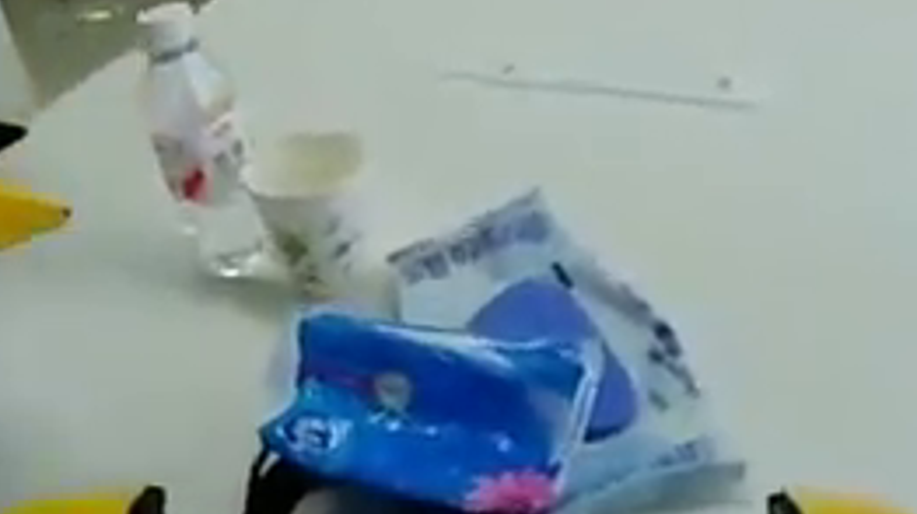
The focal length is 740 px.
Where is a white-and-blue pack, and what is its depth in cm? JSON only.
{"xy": [512, 277], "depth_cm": 41.8}
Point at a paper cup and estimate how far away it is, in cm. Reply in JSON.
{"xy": [302, 180], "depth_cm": 43.2}
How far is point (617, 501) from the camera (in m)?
0.296
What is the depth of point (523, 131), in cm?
57.3
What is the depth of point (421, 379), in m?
0.316
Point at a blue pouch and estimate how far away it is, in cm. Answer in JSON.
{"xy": [467, 424], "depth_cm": 30.4}
